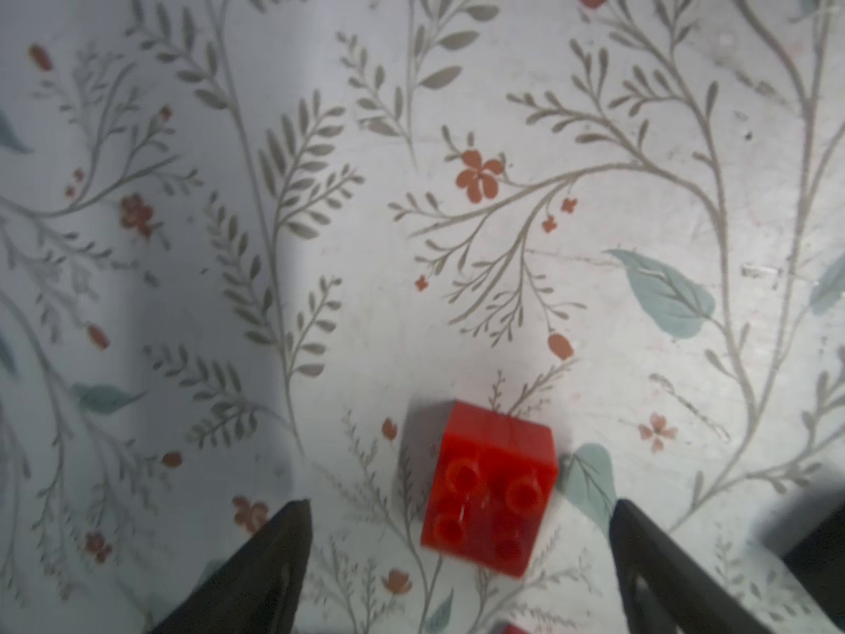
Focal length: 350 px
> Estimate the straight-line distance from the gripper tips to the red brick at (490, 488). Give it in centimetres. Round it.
1 centimetre.
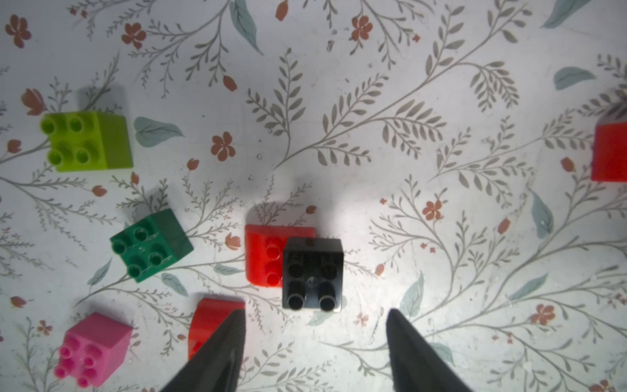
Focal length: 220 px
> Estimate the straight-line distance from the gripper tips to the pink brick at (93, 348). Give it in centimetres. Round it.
16 centimetres.
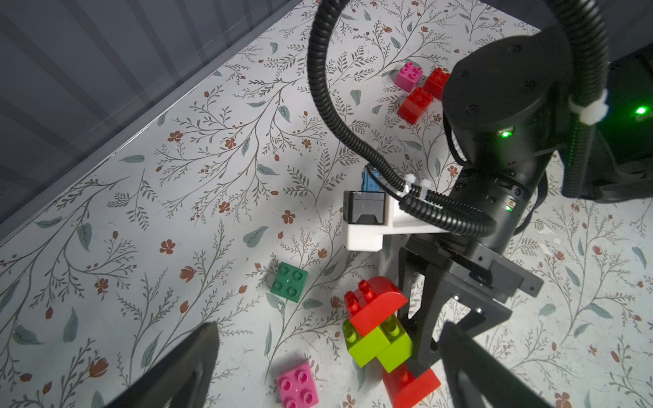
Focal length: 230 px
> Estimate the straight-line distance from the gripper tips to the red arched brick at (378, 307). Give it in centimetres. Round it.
11 centimetres.
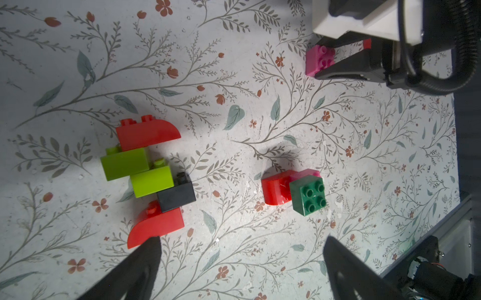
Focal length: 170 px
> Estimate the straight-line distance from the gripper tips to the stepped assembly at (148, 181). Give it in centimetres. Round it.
10 centimetres.
